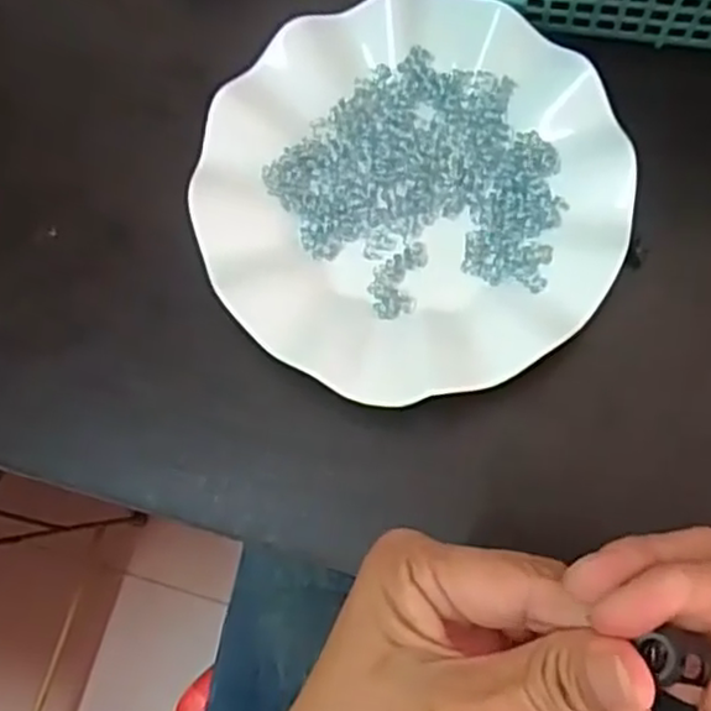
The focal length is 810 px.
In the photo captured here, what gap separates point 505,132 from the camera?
14.49 inches

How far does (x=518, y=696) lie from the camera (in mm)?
195

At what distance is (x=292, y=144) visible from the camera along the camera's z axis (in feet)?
1.232

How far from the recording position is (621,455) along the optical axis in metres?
0.330

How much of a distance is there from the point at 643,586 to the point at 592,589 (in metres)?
0.012

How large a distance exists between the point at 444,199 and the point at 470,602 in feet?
0.667

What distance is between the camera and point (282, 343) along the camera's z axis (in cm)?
34.3

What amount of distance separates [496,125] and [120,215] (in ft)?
0.571

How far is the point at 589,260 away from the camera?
34.0 centimetres

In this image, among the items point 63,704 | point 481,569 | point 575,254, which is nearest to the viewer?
point 481,569

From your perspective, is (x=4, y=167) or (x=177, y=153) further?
(x=4, y=167)

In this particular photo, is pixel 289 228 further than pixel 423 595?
Yes

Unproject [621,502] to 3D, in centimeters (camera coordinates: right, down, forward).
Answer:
(11.2, 6.2, 32.7)

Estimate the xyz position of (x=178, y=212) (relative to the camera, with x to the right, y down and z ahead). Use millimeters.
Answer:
(-73, -61, 359)

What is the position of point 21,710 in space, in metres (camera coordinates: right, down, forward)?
(-0.367, 0.397, 0.938)

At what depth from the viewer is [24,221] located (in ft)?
1.304

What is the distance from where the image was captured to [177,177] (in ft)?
1.198

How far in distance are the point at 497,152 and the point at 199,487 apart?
197mm

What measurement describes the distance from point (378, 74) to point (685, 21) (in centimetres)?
13.9

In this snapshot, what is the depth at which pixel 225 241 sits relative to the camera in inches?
14.13

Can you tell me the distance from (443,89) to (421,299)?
0.331 ft

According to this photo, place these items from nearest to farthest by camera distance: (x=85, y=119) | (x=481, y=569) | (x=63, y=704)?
(x=481, y=569)
(x=85, y=119)
(x=63, y=704)

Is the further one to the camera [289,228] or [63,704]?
[63,704]
